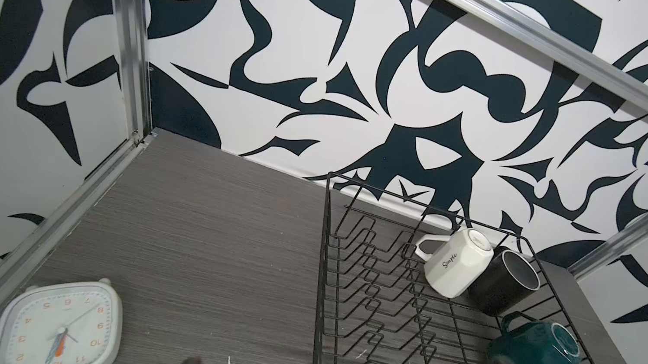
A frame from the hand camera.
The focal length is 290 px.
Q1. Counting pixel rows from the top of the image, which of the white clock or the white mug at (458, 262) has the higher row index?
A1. The white clock

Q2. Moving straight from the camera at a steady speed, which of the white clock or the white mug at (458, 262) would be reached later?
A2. The white mug

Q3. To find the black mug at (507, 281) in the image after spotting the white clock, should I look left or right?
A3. Right

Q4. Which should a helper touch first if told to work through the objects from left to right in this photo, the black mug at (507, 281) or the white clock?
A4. The white clock

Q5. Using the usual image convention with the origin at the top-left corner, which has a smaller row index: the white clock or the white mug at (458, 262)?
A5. The white mug

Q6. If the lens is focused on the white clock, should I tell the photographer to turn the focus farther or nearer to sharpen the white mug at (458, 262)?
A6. Farther

